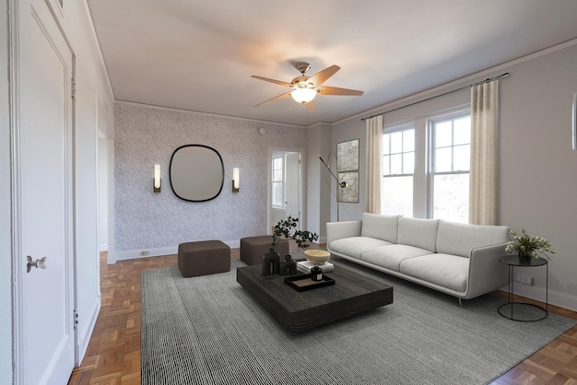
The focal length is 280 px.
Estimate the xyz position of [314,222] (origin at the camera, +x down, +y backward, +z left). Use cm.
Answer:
(67, -631, -59)

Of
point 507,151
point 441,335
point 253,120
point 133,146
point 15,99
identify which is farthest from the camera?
point 253,120

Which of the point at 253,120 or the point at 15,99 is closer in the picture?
the point at 15,99

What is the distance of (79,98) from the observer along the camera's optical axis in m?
2.13

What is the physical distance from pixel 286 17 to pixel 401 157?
3.15 metres

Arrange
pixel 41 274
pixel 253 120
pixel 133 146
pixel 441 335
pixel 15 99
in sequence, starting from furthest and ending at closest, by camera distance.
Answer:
pixel 253 120, pixel 133 146, pixel 441 335, pixel 41 274, pixel 15 99

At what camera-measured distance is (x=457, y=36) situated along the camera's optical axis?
8.86 feet

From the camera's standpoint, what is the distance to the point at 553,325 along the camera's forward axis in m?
2.50

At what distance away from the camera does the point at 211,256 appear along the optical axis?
3.95 meters

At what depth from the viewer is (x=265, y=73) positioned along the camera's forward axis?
11.8 ft

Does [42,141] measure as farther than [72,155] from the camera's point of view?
No

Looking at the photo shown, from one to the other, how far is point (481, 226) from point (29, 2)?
13.7 ft

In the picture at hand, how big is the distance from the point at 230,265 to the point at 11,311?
3.39 meters

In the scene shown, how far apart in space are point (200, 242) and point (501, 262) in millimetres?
3837

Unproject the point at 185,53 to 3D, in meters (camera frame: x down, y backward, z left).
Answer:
(-1.53, -3.09, 1.13)

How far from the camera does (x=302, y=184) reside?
6584mm

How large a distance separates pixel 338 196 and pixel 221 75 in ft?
11.3

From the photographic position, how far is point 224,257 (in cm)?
405

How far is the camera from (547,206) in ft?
9.75

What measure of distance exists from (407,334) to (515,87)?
3.04 meters

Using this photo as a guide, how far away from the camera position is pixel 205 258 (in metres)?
3.91

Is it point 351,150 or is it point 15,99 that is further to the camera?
point 351,150

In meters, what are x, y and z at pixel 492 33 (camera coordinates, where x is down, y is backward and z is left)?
(-1.51, -2.65, -1.94)
